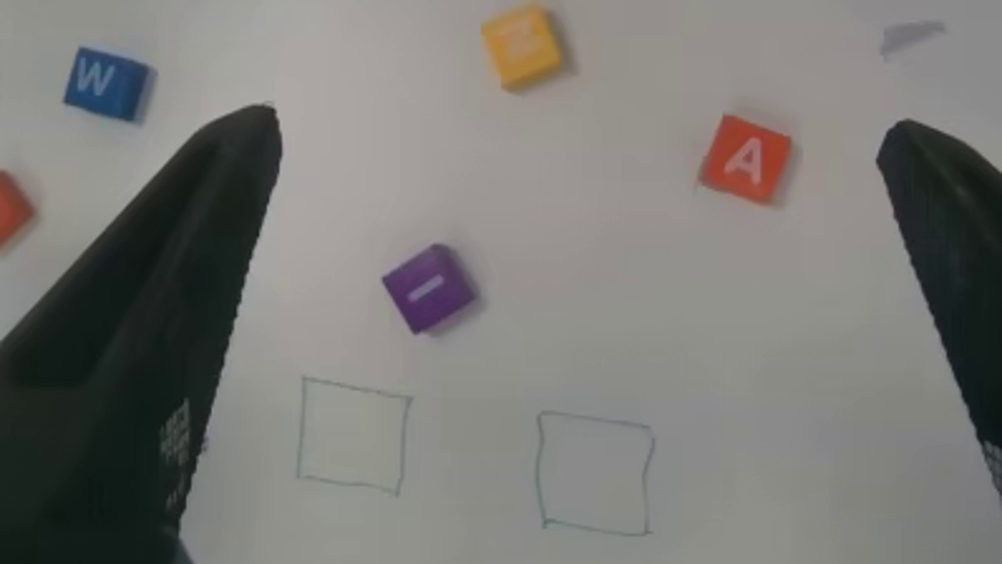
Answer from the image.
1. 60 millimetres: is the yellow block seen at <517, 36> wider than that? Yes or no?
no
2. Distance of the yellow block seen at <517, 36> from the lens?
approx. 36.3 centimetres
